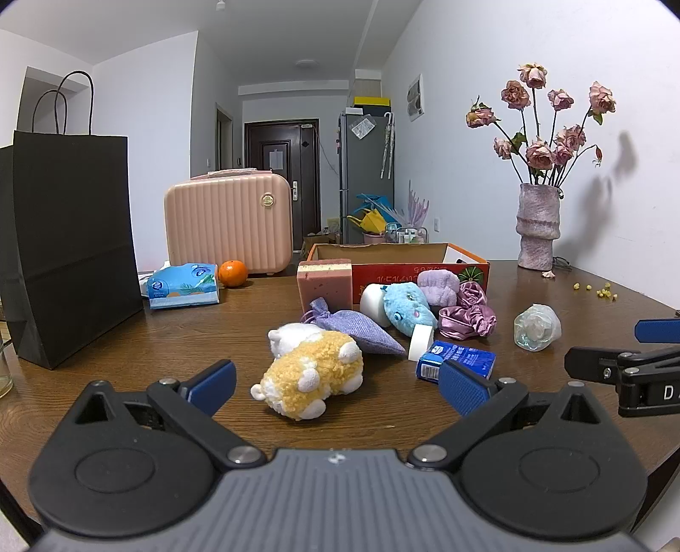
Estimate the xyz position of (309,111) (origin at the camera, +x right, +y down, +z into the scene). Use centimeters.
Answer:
(-44.8, -266.1, 439.4)

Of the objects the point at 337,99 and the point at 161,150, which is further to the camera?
the point at 337,99

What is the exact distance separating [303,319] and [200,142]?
3.058 meters

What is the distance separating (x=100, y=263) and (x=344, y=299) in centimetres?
39.1

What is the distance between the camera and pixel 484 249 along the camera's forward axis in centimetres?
147.6

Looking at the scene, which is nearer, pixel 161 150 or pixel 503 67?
pixel 503 67

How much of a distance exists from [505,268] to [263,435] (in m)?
0.761

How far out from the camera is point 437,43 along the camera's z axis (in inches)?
63.41

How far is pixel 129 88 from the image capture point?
7.183 feet

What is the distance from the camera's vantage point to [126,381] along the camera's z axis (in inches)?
11.72

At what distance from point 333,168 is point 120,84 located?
335.2 cm

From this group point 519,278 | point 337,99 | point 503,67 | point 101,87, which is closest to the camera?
point 519,278

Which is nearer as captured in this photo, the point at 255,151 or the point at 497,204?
the point at 497,204

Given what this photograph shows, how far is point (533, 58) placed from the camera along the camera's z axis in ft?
2.642

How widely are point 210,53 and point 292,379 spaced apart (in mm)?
3752

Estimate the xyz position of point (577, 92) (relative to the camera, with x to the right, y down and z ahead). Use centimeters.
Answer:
(76.1, -61.1, 65.3)

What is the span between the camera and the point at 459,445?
0.204ft

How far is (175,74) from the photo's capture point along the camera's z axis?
222.9cm

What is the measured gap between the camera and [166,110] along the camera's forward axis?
2.330m

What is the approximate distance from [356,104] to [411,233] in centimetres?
184.5

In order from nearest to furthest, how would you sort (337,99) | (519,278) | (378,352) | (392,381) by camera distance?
(392,381) → (378,352) → (519,278) → (337,99)

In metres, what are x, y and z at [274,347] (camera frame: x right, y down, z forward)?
(-0.068, 0.068, 0.332)

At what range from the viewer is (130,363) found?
0.336 meters
